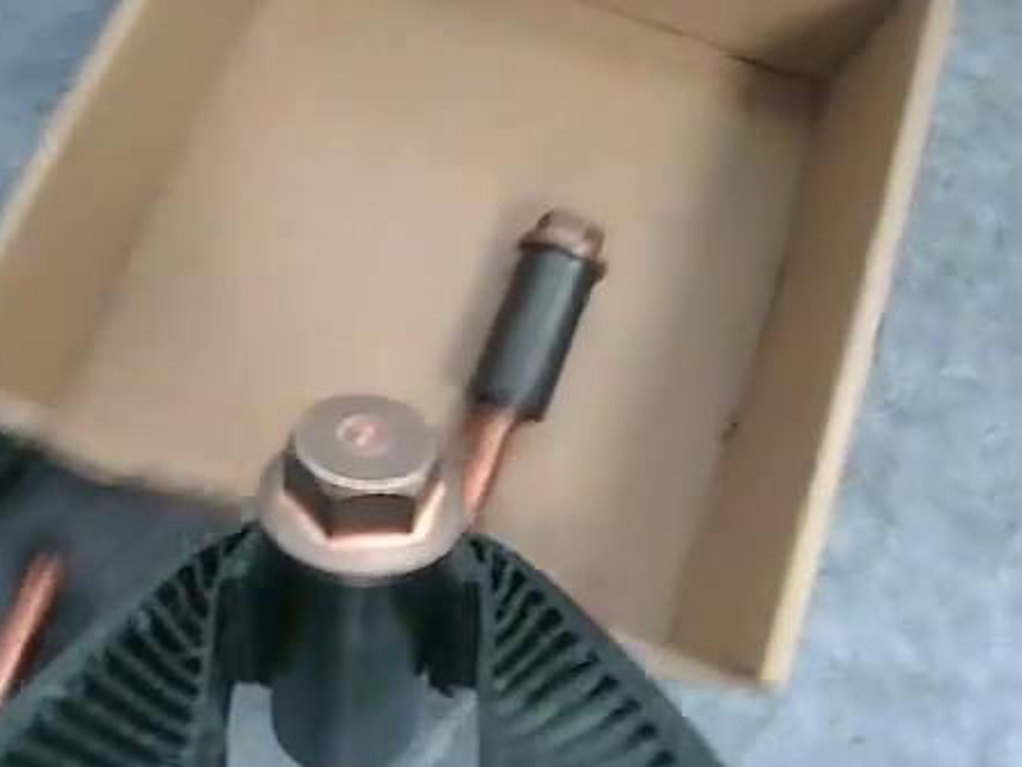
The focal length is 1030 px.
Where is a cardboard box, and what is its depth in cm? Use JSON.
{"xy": [416, 21], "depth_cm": 25.8}
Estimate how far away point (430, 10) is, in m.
0.260
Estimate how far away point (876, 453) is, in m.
0.233
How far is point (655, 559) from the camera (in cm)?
22.1
